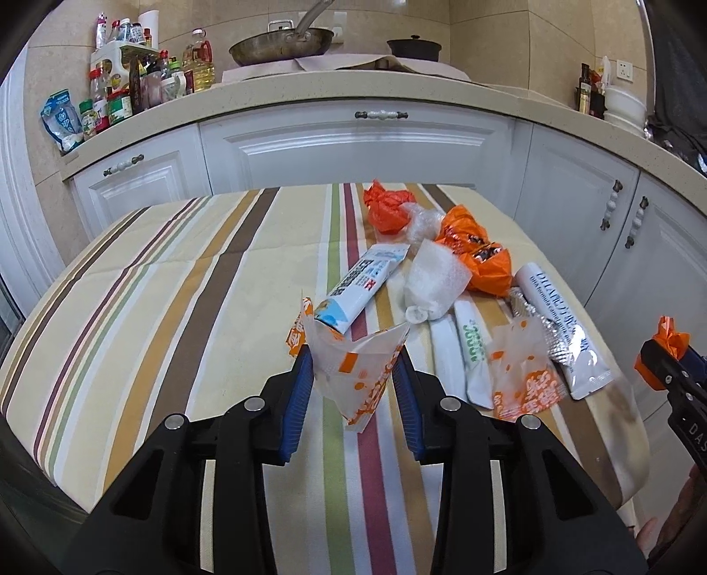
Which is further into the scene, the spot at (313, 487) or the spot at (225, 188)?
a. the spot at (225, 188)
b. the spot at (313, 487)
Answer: a
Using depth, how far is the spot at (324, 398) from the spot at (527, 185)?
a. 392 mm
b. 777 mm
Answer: b
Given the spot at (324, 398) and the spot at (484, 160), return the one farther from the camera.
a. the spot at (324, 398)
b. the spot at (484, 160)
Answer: b
